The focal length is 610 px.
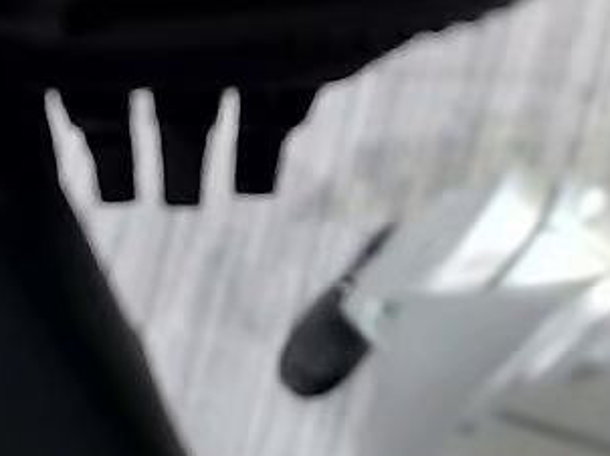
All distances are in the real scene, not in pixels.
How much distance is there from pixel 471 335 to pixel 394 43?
0.15 m

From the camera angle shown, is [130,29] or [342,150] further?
[342,150]

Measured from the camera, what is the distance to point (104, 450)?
0.240ft

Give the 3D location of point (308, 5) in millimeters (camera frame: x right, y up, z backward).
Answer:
(0, 23, -62)

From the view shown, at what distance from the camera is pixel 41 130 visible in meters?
0.07

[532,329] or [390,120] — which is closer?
[532,329]

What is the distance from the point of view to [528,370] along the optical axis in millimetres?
167

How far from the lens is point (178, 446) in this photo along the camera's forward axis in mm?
89

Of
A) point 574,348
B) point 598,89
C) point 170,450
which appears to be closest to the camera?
point 170,450

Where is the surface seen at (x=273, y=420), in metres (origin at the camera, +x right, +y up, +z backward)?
(-0.034, -0.197, -0.634)

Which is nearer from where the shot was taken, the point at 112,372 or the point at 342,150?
the point at 112,372

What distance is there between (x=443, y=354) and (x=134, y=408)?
0.478 ft

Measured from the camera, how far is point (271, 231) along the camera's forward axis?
631mm

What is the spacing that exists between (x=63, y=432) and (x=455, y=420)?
0.13 meters

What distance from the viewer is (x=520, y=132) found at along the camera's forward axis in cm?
62.4

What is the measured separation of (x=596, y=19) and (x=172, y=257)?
464 mm

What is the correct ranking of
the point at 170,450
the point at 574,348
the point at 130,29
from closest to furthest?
the point at 130,29, the point at 170,450, the point at 574,348

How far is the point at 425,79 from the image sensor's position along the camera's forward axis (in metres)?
0.63

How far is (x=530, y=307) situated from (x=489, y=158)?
1.476 feet

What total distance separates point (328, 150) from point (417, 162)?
0.279 feet

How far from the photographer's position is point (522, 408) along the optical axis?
15.6 centimetres

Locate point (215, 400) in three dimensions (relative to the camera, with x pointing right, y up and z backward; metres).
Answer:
(-0.095, -0.182, -0.640)

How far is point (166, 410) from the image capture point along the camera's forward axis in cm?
8.9
